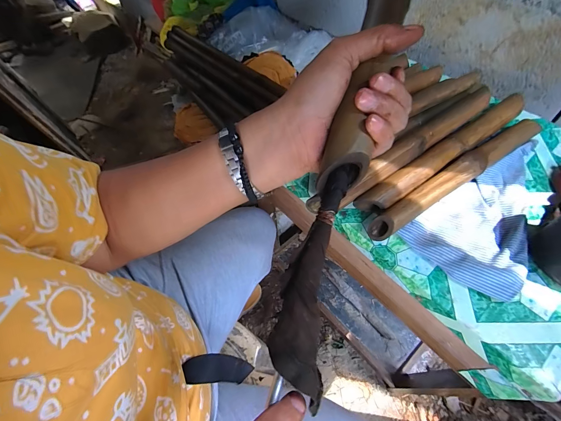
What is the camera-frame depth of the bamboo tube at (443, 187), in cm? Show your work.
Opposite edges: (368, 235), (536, 121)
Actual span across the view: about 30.0 cm
Span in pixels = sqrt((536 - 368)^2 + (235 - 121)^2) = 203 px
Focal length: about 280 px
Depth = focal length * actual span / span in pixels = 280 * 30.0 / 203 = 41.4 cm
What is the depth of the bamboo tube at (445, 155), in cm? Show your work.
Opposite edges: (361, 210), (522, 100)
Actual span across the view: about 29.6 cm
Span in pixels = sqrt((522 - 361)^2 + (210 - 100)^2) = 195 px
Depth = focal length * actual span / span in pixels = 280 * 29.6 / 195 = 42.5 cm
